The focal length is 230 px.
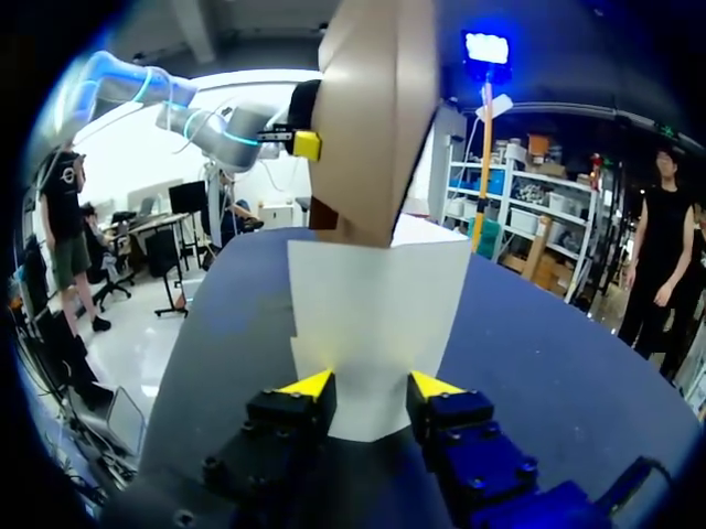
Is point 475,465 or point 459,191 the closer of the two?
point 475,465

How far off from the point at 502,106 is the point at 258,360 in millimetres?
1399

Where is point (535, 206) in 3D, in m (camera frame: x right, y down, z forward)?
(1.792, -0.817, 1.917)

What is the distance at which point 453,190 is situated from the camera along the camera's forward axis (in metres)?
3.12

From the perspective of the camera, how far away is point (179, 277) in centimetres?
128.0

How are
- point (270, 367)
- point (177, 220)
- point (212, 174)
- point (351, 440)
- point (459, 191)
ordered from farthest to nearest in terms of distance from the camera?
point (459, 191)
point (212, 174)
point (177, 220)
point (270, 367)
point (351, 440)

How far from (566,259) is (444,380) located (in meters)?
2.65

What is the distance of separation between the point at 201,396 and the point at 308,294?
156 mm

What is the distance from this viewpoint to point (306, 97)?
0.697 ft

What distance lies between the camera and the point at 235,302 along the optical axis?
0.931 feet

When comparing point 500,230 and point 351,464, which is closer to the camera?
point 351,464

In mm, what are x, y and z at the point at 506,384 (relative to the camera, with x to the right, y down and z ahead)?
(140, 103, 188)

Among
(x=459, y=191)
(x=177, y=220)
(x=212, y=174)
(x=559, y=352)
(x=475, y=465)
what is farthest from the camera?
(x=459, y=191)

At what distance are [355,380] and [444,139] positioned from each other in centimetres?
403.9

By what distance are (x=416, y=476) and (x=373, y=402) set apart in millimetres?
64

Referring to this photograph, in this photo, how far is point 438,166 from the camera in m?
3.28

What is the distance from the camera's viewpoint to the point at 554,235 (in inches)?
71.60

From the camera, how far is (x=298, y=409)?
7.0cm

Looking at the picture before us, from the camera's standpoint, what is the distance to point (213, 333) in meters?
0.22

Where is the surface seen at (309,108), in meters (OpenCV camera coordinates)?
(-0.074, -0.218, 0.222)

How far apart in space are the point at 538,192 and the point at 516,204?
0.33 metres

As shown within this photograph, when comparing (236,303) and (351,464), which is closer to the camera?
(351,464)

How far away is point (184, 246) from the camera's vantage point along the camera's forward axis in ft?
5.92
